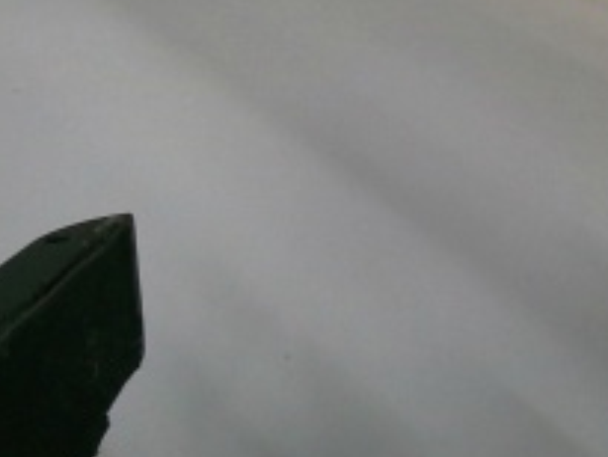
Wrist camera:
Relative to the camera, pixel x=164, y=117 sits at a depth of 181 millimeters.
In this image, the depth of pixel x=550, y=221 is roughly 150 millimeters.
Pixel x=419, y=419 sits 127 millimeters from the camera.
